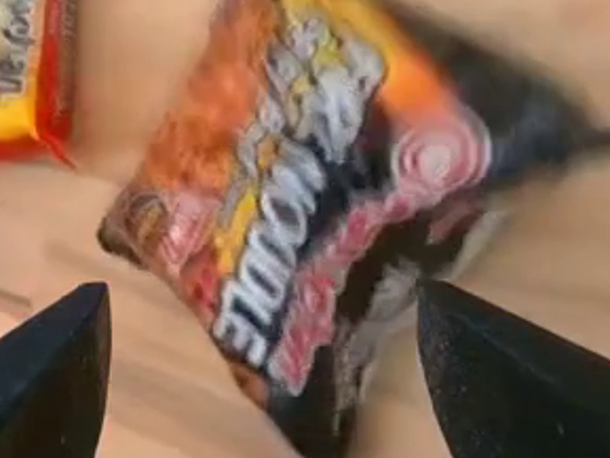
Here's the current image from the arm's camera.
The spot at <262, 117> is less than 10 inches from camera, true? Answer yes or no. Yes
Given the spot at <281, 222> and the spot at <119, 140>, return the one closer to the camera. spot at <281, 222>
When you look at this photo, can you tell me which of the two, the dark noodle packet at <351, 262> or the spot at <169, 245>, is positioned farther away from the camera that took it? spot at <169, 245>
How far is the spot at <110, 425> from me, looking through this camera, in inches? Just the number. 10.6
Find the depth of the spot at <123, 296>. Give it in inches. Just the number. 10.7
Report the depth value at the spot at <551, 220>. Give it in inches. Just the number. 8.0
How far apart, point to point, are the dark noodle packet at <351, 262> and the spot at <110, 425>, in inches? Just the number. 5.5
